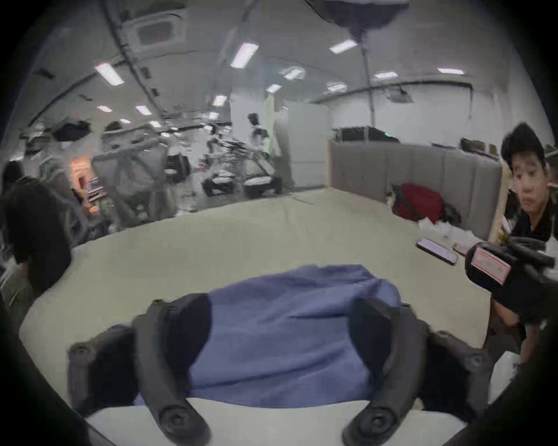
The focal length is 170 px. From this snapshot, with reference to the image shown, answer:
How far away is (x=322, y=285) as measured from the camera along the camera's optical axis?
329mm

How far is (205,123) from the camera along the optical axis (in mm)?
5874

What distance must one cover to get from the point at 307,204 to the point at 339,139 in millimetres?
4114

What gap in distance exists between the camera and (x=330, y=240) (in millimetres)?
515

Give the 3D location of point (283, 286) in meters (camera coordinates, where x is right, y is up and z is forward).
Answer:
(0.009, -0.135, 0.337)

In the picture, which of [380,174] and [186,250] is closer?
[186,250]

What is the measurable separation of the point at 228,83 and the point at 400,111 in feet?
21.420

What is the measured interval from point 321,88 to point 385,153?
8.252 m

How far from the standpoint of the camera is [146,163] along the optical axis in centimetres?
68.2

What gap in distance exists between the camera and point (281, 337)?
0.226m

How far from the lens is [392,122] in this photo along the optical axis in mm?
4443

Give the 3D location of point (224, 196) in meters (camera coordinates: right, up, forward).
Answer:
(-1.126, 0.561, 3.252)

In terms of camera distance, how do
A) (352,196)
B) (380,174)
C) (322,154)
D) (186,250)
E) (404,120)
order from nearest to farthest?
(186,250) → (380,174) → (352,196) → (322,154) → (404,120)

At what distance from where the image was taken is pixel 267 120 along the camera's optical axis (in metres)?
3.242

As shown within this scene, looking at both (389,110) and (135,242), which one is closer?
(135,242)

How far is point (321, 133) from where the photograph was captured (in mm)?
2934

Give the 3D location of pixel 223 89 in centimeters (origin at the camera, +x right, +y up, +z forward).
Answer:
(-224.4, 533.3, 493.6)

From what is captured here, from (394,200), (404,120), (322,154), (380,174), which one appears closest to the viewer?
(394,200)

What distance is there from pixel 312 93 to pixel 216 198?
7008 millimetres

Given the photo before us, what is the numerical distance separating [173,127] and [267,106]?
202.66 inches

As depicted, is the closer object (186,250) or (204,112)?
(186,250)

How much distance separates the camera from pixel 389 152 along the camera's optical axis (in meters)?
0.719

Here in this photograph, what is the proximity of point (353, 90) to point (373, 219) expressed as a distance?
7.532 metres
